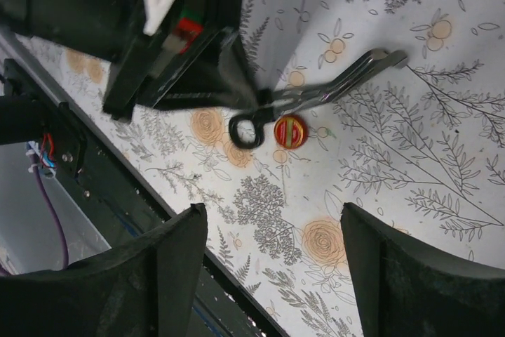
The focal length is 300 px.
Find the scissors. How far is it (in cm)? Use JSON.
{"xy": [294, 100], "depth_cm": 22.6}
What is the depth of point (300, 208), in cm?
24.8
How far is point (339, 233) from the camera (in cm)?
23.5
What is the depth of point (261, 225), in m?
0.273
